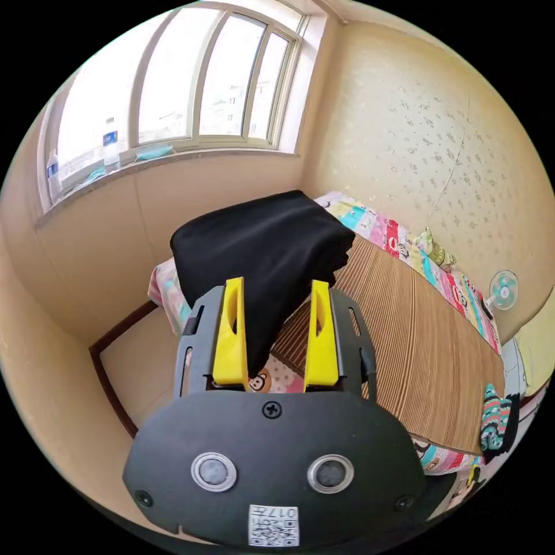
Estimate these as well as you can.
Say which is nearer to the lens: the spot at pixel (148,246) or the spot at pixel (402,339). The spot at pixel (402,339)
At which pixel can you see a woven bed mat, and how far away, in inches? Don't guess: give 'skip' if it isn't shown. (417,347), 19.9 in
